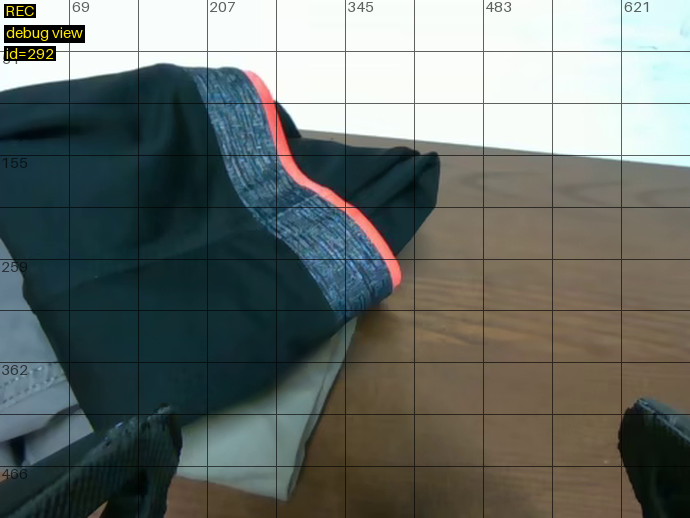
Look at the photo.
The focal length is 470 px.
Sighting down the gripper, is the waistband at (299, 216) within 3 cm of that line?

No

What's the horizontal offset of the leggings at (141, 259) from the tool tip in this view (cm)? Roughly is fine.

11 cm to the left, roughly.

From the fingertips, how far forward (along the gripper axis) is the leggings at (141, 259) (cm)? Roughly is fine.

Roughly 10 cm.

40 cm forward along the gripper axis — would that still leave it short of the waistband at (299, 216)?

No

